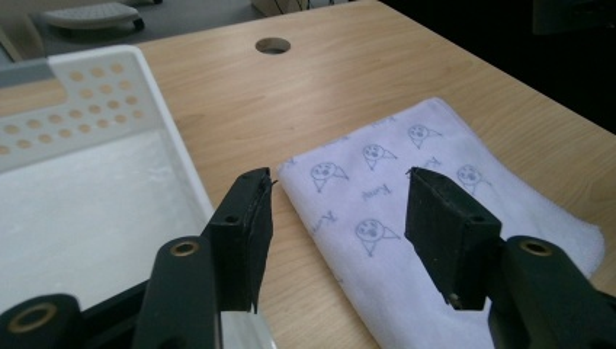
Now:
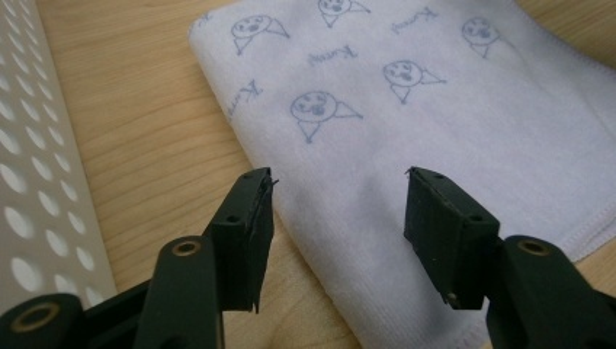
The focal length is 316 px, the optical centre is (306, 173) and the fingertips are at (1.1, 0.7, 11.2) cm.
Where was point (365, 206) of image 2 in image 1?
[407, 296]
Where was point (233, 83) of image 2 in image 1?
[316, 212]
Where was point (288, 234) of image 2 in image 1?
[356, 313]
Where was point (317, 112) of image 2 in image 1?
[372, 234]
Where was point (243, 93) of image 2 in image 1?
[324, 219]
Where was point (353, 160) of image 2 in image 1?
[398, 268]
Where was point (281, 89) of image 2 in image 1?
[348, 217]
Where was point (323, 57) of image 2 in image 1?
[371, 194]
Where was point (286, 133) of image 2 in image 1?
[355, 248]
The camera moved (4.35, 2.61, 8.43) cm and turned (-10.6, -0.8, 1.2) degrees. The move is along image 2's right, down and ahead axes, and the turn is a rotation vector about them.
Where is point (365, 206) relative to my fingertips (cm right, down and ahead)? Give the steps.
Match in image 1: (407, 296)
Lens distortion: small
Without the rotation = (407, 296) rotated by (10.6, 0.8, -1.2) degrees = (408, 231)
Parallax in x = 408 - 365 = 43 px
Pixels from centre = 408 - 306 = 102 px
Depth = (focal length * move right - pixels from centre * move ahead) / parallax = (316 * 4.35 - 102 * 8.43) / 43 = (1374.6 - 859.86) / 43 = 514.74 / 43 = 12.0 cm
Right of the camera = (x - centre x) * depth / focal length = (365 - 306) * 12.0 / 316 = 2.2 cm
Down from the camera = (y - centre y) * depth / focal length = (206 - 173) * 12.0 / 316 = 1.3 cm
Offset = (right, down, depth) - fingertips = (2.2, 1.3, 12.0) - (1.1, 0.7, 11.2) = (1.1, 0.6, 0.8) cm
Between the fingers? yes
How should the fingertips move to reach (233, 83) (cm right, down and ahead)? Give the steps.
Match in image 1: (316, 212)
Lens distortion: small
Without the rotation = (316, 212) rotated by (10.6, 0.8, -1.2) degrees = (321, 153)
Parallax in x = 321 - 233 = 88 px
Pixels from centre = 321 - 306 = 15 px
Depth = (focal length * move right - pixels from centre * move ahead) / parallax = (316 * 4.35 - 15 * 8.43) / 88 = (1374.6 - 126.45) / 88 = 1248.15 / 88 = 14.2 cm
Right of the camera = (x - centre x) * depth / focal length = (233 - 306) * 14.2 / 316 = -3.3 cm
Down from the camera = (y - centre y) * depth / focal length = (83 - 173) * 14.2 / 316 = -4.0 cm
Offset = (right, down, depth) - fingertips = (-3.3, -4.0, 14.2) - (1.1, 0.7, 11.2) = (-4.4, -4.7, 3.0) cm
Between the fingers? no
